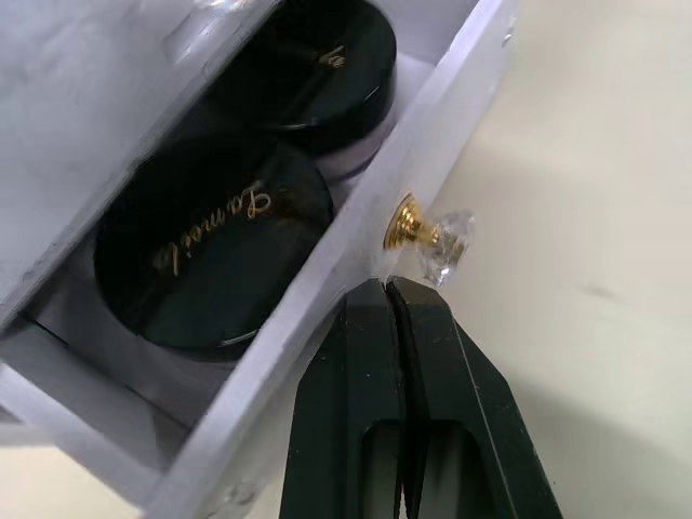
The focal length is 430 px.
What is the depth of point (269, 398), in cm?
7.1
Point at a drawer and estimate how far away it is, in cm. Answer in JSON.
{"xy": [205, 467], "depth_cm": 6.2}
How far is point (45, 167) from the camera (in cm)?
6.0
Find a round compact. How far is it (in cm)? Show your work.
Location: (220, 218)
Endpoints: (141, 335), (269, 141)
Apparent size = sqrt((269 - 141)**2 + (335 - 141)**2) = 232 px
Real size ~ 5.0 cm
Depth = focal length * real size / apparent size = 430 * 5.0 / 232 = 9.3 cm
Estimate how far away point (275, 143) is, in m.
0.098
